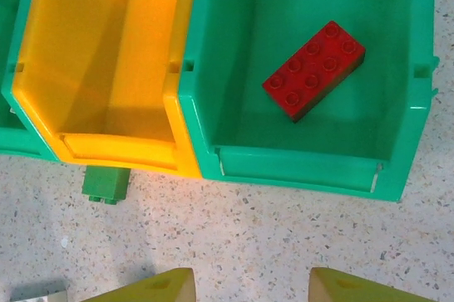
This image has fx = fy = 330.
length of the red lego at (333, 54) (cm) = 6
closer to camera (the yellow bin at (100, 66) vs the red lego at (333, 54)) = red lego
